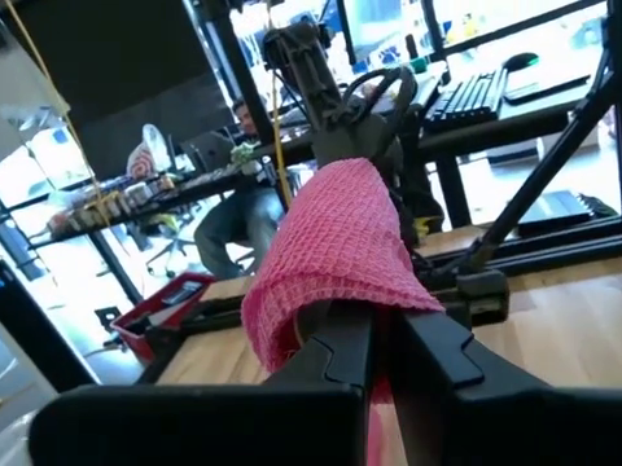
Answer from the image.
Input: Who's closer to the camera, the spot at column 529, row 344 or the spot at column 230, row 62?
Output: spot at column 529, row 344
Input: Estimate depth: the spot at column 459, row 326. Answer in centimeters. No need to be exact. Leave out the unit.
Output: 8
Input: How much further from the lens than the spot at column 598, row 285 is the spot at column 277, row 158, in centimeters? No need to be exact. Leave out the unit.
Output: 54
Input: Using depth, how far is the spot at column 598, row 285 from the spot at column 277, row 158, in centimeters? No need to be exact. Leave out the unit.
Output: 74
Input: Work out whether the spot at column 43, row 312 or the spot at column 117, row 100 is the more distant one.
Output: spot at column 117, row 100
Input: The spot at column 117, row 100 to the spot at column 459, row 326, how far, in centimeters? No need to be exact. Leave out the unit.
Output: 384
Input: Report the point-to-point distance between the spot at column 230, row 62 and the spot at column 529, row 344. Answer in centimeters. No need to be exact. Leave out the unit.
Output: 91
